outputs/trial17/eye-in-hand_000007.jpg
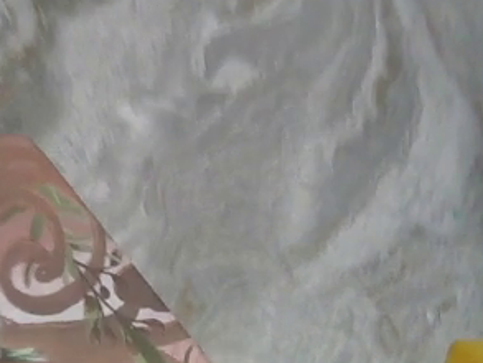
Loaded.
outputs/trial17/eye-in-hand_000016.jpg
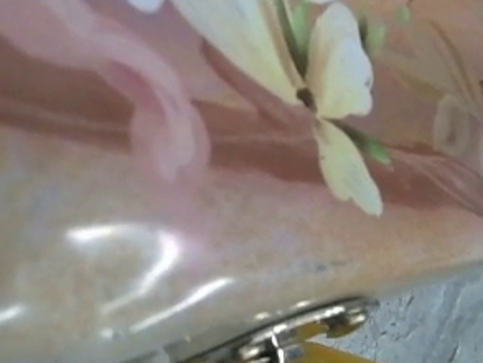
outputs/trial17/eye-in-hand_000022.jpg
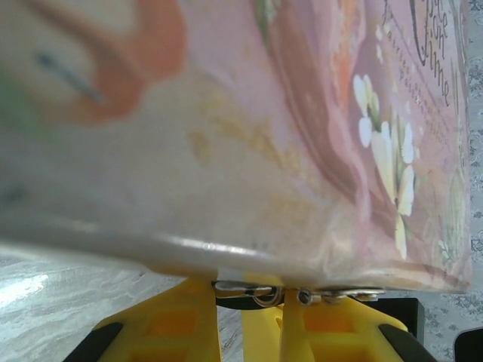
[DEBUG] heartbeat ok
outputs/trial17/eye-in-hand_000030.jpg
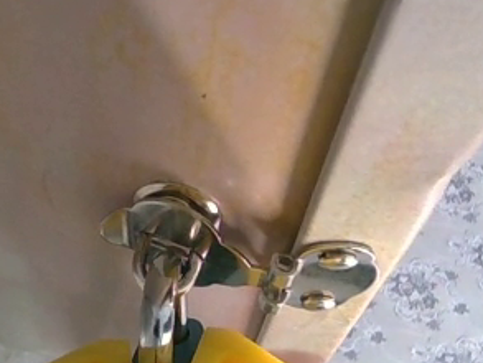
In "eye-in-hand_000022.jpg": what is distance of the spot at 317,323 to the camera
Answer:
about 69 mm
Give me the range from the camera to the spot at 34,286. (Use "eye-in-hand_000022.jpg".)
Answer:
about 124 mm
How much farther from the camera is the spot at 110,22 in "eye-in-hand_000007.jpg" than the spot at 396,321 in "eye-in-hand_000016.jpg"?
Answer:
122 mm
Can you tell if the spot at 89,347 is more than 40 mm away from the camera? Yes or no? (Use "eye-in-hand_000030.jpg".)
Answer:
yes
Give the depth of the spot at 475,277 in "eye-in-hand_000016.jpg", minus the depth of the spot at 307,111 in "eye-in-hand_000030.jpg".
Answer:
205 mm
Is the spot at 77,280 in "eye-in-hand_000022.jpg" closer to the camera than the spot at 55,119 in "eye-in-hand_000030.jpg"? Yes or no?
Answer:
no
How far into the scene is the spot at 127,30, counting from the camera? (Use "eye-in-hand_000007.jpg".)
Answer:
about 347 mm
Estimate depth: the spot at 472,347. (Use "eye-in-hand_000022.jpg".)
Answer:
about 131 mm
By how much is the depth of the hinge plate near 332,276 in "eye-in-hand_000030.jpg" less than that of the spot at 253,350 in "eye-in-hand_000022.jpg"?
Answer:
43 mm
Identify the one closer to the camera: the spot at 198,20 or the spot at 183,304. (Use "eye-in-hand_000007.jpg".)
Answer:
the spot at 183,304
